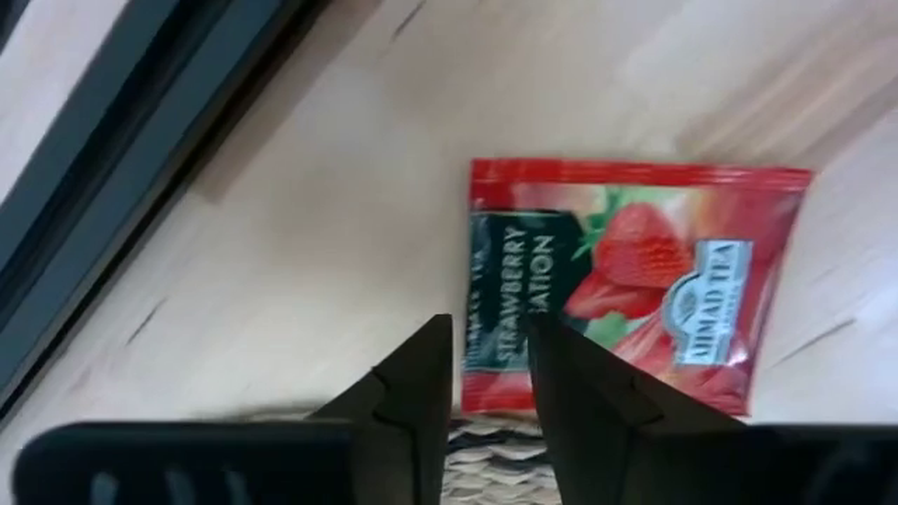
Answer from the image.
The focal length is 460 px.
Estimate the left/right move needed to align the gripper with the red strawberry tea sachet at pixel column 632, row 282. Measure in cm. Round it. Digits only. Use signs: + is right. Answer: +3
